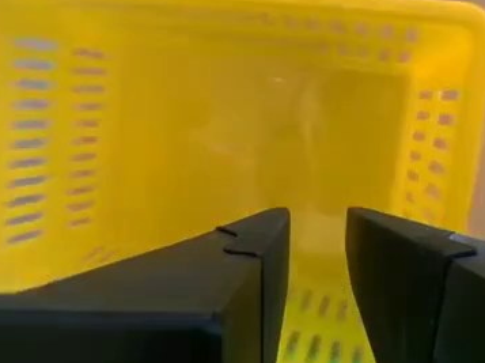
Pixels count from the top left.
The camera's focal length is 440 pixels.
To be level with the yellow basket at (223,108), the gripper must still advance 111 mm.
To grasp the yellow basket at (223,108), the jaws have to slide left.
